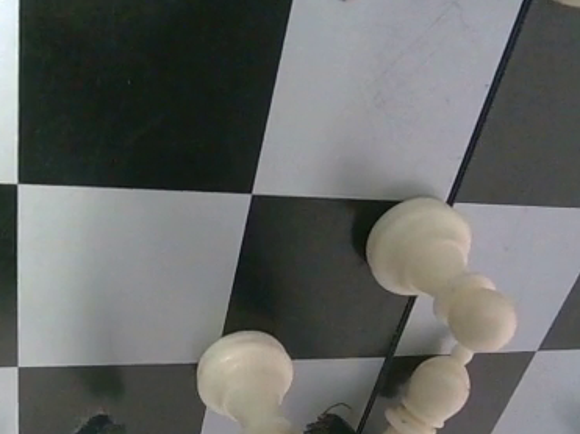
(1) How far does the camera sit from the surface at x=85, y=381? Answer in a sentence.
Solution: The camera sees the surface at x=85, y=381 at a depth of 9 cm.
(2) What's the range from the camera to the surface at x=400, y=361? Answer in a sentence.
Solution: Seen from the camera, the surface at x=400, y=361 lies at a depth of 11 cm.
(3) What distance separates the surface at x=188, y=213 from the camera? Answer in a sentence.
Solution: Relative to the camera, the surface at x=188, y=213 sits at a depth of 8 cm.
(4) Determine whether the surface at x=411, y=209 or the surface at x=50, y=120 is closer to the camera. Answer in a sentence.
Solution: The surface at x=411, y=209 and the surface at x=50, y=120 differ in depth, and the closer of them is the surface at x=50, y=120.
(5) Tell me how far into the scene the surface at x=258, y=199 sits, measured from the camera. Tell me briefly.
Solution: The surface at x=258, y=199 is at a depth of 9 cm.
